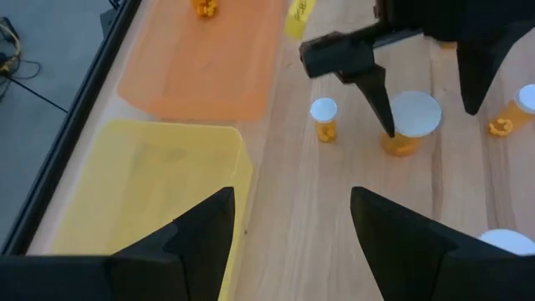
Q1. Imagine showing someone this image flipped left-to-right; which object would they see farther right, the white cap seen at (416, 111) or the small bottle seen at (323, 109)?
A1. the small bottle

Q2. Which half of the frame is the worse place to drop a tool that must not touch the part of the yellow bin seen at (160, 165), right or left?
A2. left

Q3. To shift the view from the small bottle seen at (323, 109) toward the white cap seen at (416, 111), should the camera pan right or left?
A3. right

